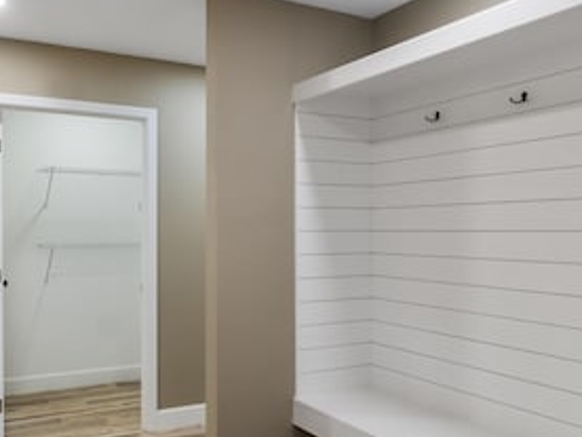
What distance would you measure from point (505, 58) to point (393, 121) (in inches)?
28.3

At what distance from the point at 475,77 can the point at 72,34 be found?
225 centimetres

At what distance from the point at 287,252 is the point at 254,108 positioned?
2.37ft

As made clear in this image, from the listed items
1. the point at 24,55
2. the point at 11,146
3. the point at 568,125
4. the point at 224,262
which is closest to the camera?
the point at 568,125

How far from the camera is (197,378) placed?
3.90 m

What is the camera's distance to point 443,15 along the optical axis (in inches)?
111

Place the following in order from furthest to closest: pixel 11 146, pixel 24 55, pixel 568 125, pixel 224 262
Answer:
1. pixel 11 146
2. pixel 24 55
3. pixel 224 262
4. pixel 568 125

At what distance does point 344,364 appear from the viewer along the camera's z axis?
302 cm

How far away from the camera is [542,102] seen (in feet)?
7.57

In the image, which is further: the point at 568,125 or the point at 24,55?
the point at 24,55

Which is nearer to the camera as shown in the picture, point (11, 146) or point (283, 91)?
point (283, 91)

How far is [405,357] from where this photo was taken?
2888 mm

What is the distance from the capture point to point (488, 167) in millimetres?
2513

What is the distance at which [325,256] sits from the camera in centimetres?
298

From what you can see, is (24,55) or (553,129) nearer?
(553,129)

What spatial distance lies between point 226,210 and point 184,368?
161 centimetres

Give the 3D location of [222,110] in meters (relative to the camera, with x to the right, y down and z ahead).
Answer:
(-0.34, -0.51, 2.71)

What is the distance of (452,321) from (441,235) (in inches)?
15.4

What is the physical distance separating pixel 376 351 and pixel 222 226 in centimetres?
107

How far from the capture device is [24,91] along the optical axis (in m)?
3.36

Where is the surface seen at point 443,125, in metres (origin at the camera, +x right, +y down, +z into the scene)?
(0.68, -0.42, 2.71)

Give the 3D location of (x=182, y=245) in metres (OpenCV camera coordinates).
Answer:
(-0.76, 0.19, 3.86)

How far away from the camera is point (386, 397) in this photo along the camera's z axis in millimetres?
2858
